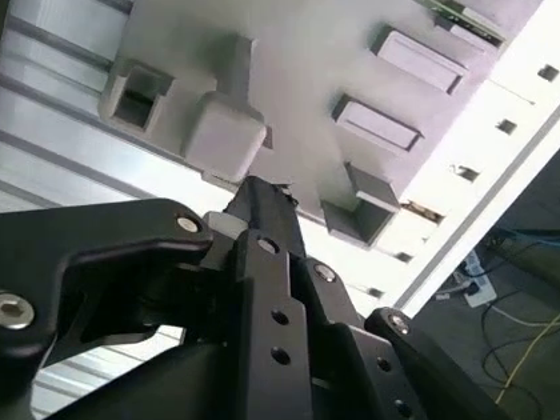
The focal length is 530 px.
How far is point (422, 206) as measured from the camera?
0.401 m

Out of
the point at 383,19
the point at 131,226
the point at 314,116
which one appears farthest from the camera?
the point at 314,116

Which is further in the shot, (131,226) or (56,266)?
(131,226)

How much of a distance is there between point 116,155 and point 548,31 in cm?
29.0

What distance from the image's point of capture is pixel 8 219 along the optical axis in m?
0.083

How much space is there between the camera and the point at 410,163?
0.375 meters

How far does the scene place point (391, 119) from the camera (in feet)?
1.154

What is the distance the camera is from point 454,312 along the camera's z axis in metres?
1.505

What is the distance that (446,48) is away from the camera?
337mm

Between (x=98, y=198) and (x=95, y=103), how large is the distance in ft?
0.239

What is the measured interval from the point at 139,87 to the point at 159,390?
285 millimetres

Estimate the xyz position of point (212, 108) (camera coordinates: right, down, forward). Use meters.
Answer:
(-0.027, -0.040, 0.208)

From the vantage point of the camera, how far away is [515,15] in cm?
33.1

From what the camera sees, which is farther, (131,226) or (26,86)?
(26,86)

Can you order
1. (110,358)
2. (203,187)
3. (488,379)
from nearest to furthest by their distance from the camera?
(203,187) < (110,358) < (488,379)

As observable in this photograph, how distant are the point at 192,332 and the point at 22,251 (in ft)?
0.138

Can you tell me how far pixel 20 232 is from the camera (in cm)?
8.2

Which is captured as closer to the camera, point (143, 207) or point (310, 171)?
point (143, 207)

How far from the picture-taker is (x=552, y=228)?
53.54 inches

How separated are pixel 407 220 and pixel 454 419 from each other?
0.312 m

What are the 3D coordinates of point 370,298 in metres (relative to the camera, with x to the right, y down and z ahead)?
(0.073, 0.073, 0.442)

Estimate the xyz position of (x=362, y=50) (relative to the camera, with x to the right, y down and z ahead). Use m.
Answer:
(0.049, -0.098, 0.335)

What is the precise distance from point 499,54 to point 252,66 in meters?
0.152
